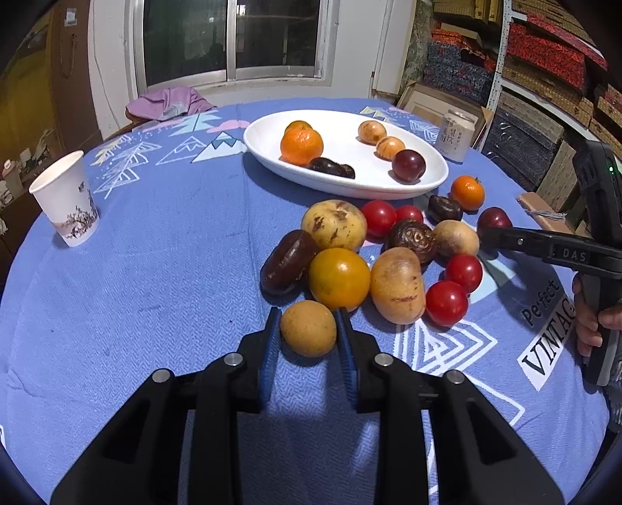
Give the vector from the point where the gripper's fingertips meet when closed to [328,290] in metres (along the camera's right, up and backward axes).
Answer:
(0.011, 0.017, 0.007)

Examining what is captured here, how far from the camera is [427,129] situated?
0.455m

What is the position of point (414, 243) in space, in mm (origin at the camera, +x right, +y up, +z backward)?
(76, 9, -157)

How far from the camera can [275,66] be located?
107.3 centimetres

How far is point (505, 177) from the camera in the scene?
0.340 meters

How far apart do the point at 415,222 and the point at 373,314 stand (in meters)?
0.076

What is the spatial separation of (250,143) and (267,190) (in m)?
0.059

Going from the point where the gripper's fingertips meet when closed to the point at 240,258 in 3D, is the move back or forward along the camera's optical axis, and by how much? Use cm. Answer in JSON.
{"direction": "forward", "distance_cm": 3.7}

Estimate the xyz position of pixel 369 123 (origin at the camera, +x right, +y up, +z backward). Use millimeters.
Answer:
(91, 194, -304)

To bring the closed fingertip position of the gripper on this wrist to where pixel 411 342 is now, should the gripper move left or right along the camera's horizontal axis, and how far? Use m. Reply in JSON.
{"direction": "right", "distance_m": 0.065}

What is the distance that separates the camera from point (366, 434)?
0.094 m

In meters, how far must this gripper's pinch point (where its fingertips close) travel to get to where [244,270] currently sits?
0.058

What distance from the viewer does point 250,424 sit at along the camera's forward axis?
0.095 metres

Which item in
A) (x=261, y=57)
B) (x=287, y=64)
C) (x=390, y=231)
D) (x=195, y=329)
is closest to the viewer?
(x=195, y=329)

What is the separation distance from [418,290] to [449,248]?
76 millimetres

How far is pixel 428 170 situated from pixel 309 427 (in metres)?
0.300

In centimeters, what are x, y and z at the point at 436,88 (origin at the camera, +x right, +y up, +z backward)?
(78.8, 102.3, -103.1)

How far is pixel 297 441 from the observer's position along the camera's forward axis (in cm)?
9.1

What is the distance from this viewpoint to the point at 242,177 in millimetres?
244

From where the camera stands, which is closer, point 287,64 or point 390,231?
point 390,231

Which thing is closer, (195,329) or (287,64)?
(195,329)

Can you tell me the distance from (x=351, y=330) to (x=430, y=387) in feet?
0.136

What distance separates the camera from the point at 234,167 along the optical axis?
25.9cm

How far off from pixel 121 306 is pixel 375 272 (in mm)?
171

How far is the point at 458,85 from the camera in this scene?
3.080ft

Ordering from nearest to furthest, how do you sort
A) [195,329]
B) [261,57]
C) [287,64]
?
[195,329] < [261,57] < [287,64]
